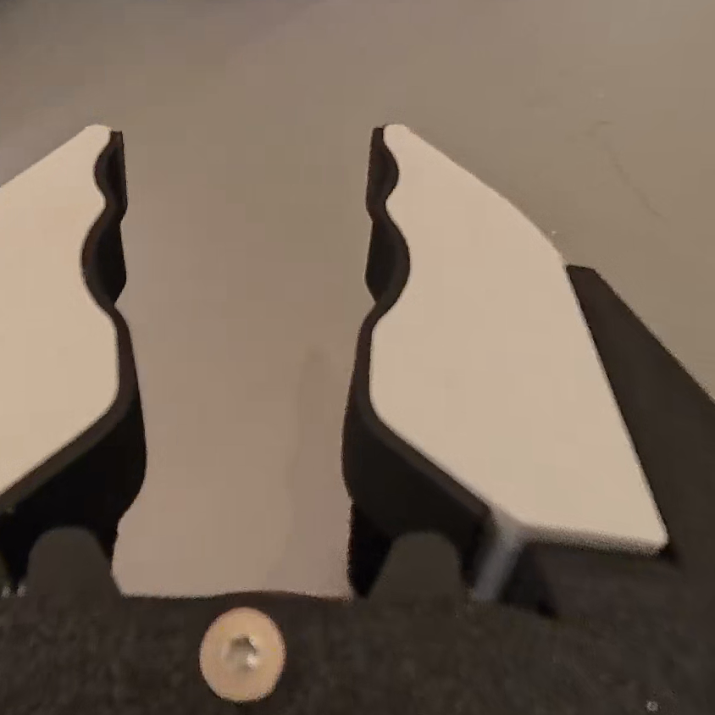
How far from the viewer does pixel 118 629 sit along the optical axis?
55mm

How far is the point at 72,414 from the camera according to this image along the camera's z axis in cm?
7.1

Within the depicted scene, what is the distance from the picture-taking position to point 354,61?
0.924 feet

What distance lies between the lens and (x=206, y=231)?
0.845ft

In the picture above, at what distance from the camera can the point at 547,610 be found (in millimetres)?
69
